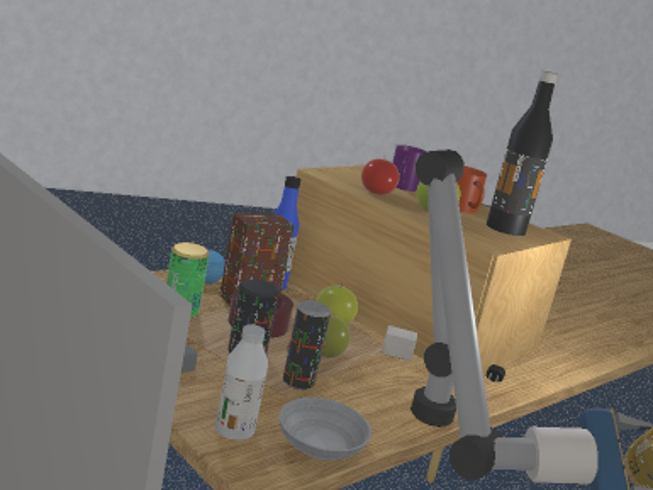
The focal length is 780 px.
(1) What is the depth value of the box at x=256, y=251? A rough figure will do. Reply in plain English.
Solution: 1.4 m or so.
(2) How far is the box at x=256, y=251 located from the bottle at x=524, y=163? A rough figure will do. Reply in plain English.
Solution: It comes to 0.5 m.
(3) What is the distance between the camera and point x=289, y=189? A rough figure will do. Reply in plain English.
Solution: Close to 1.5 m.
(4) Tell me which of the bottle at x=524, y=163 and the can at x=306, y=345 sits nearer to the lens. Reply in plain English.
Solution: I'd say the can.
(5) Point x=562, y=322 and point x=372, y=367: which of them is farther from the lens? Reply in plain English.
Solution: Point x=562, y=322, I'd say.
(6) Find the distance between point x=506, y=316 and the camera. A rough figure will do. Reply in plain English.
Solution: Close to 1.4 m.
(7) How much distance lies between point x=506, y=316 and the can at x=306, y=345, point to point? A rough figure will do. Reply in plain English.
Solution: It comes to 0.4 m.
